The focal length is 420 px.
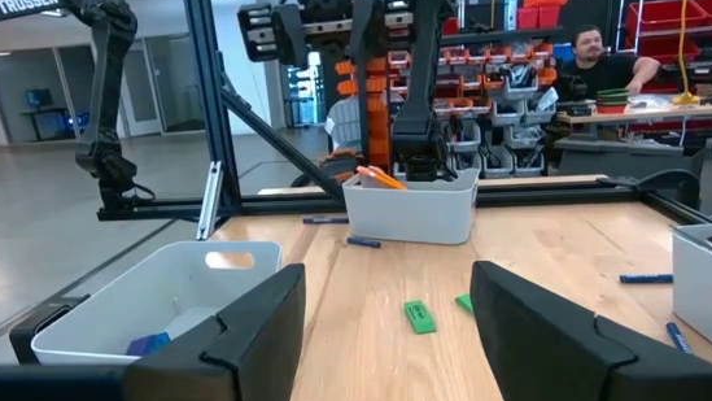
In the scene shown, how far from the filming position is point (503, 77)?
2176 mm

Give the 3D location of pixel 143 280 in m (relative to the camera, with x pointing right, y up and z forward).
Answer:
(-0.212, -0.080, 0.409)

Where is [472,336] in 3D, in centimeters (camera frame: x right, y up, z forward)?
(10.9, -12.8, 39.2)

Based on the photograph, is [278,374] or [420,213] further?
[420,213]

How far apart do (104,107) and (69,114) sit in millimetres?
5162

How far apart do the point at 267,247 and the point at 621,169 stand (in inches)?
75.38

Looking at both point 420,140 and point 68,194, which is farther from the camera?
point 68,194

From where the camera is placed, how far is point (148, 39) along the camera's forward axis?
4707 millimetres

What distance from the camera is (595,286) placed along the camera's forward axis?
45.9 cm

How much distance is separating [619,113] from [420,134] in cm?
192.1

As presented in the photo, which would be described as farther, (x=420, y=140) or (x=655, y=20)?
(x=655, y=20)

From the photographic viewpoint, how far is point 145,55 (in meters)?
4.74

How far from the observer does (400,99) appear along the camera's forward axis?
2.56 m

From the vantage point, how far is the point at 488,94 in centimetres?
222.6

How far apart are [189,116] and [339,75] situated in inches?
112.77

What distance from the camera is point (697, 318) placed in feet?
1.25

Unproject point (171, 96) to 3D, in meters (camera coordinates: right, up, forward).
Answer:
(-2.193, 1.234, 4.924)

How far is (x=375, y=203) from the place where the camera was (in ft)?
2.00

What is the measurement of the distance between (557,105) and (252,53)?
2133mm

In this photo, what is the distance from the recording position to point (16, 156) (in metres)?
5.07

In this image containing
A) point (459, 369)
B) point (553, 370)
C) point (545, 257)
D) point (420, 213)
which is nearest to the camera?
point (553, 370)

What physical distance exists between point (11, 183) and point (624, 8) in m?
6.72

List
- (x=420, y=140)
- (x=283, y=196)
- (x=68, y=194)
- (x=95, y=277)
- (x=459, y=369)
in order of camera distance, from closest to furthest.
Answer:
(x=459, y=369), (x=420, y=140), (x=283, y=196), (x=95, y=277), (x=68, y=194)
